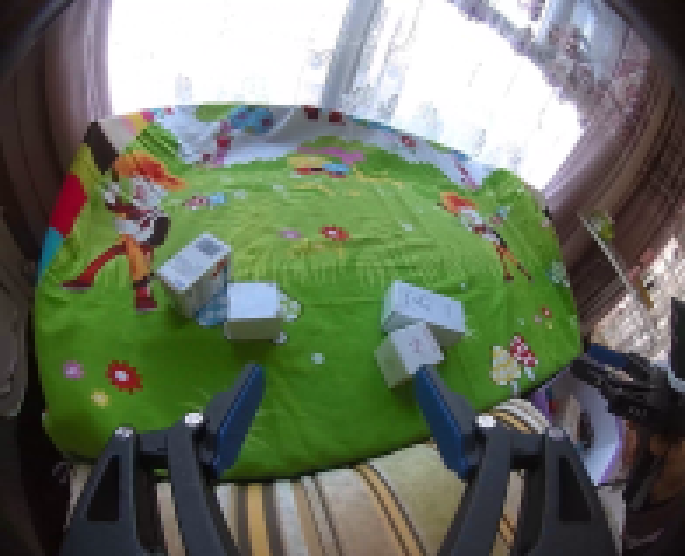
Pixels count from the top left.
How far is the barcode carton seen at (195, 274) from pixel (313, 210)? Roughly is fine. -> 8 inches
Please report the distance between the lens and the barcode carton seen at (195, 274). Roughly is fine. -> 8 inches
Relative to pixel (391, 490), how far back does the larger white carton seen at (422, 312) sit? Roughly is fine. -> 4 inches
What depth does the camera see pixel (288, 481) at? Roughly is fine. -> 6 inches
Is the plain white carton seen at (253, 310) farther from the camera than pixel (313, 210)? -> no
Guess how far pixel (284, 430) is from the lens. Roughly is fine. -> 7 inches
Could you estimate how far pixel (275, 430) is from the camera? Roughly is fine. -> 7 inches
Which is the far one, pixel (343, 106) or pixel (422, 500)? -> pixel (343, 106)
